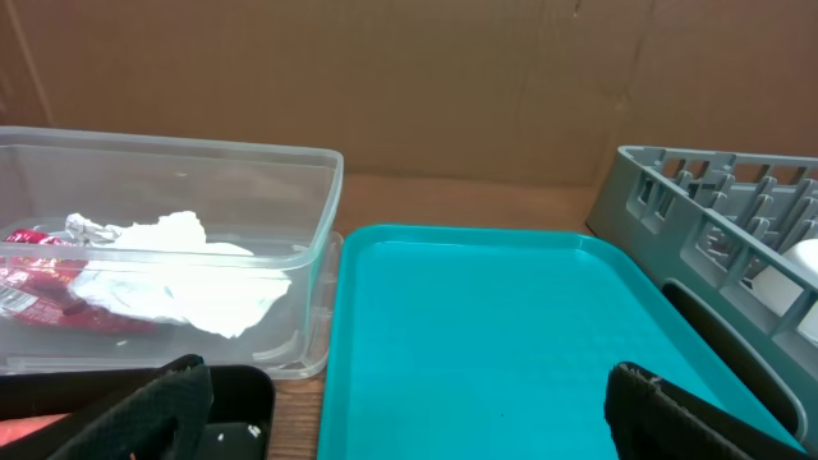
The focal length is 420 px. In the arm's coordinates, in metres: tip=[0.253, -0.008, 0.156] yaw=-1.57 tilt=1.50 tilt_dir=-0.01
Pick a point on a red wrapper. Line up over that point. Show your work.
Red wrapper: pixel (38, 302)
Going straight down, the gripper lands: below the image
Offset right in the image ~ -0.235 m
Offset up in the image ~ 0.148 m
Image right, in the arm's axes = (cos(yaw), sin(yaw)) = (cos(-1.57), sin(-1.57)) = (0.001, -1.000)
Image up, in the arm's axes = (-sin(yaw), cos(yaw)) = (1.000, 0.001)
Move = offset right * image right + offset up * image up = -0.235 * (0.001, -1.000) + 0.148 * (1.000, 0.001) = (0.148, 0.235) m
Target = tip + move = (0.253, -0.008) + (0.148, 0.235) = (0.401, 0.227) m
Length of the move = sqrt(0.148**2 + 0.235**2) = 0.278 m
Lined up before the move (within 0.02 m)? 0.278 >= 0.02, so no
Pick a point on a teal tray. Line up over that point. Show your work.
Teal tray: pixel (492, 318)
Going straight down, the gripper lands: below the image
Offset right in the image ~ 0.088 m
Offset up in the image ~ 0.206 m
Image right, in the arm's axes = (cos(yaw), sin(yaw)) = (cos(-1.57), sin(-1.57)) = (0.001, -1.000)
Image up, in the arm's axes = (-sin(yaw), cos(yaw)) = (1.000, 0.001)
Move = offset right * image right + offset up * image up = 0.088 * (0.001, -1.000) + 0.206 * (1.000, 0.001) = (0.206, -0.088) m
Target = tip + move = (0.253, -0.008) + (0.206, -0.088) = (0.459, -0.096) m
Length of the move = sqrt(0.206**2 + (-0.088)**2) = 0.224 m
Lined up before the move (within 0.02 m)? 0.224 >= 0.02, so no
